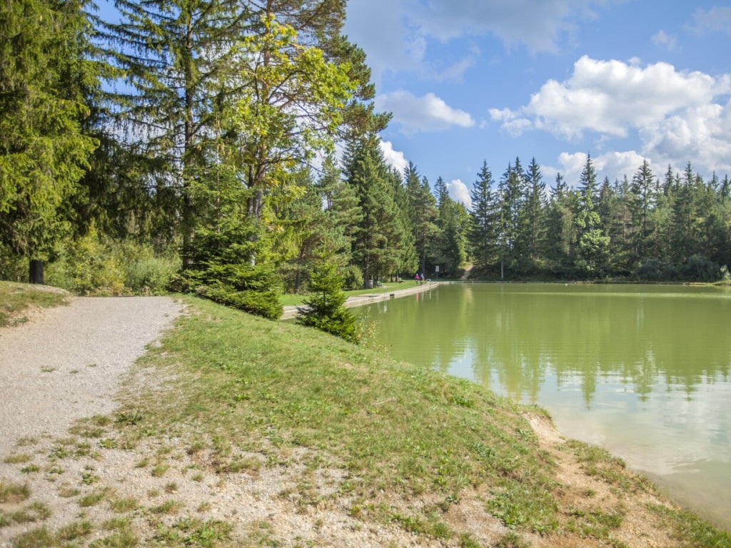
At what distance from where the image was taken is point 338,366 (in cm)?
796

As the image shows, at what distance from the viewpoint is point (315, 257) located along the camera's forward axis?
3142 cm

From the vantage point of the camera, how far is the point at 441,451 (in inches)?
208

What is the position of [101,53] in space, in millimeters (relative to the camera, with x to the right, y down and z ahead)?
(-7977, -6642, 14312)

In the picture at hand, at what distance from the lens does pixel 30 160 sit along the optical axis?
29.8ft

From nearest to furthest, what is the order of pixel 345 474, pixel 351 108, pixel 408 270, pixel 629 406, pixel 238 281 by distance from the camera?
pixel 345 474, pixel 629 406, pixel 238 281, pixel 351 108, pixel 408 270

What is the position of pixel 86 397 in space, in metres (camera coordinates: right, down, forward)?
(-3.42, 1.51, 5.80)

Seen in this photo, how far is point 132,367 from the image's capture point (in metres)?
7.06

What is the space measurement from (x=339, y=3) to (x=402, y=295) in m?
26.4

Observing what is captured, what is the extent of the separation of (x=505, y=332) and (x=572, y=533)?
1540 cm

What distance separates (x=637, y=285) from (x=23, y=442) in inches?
2496

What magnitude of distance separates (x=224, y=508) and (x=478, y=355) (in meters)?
11.4

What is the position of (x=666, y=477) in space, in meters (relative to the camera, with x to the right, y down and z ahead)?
(3.99, 2.70, 6.29)

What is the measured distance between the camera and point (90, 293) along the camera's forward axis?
18.5m

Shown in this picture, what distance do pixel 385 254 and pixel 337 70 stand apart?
27763 mm

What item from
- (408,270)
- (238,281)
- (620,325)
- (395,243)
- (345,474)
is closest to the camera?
(345,474)

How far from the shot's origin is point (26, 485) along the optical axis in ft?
12.5

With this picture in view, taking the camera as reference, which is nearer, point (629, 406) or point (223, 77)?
point (629, 406)

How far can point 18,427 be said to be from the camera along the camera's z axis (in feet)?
15.9

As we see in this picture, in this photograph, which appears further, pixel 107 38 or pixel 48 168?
pixel 107 38

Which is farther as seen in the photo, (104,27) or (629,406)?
(104,27)

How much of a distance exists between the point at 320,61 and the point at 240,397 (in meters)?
11.3

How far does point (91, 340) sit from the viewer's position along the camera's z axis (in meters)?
8.35
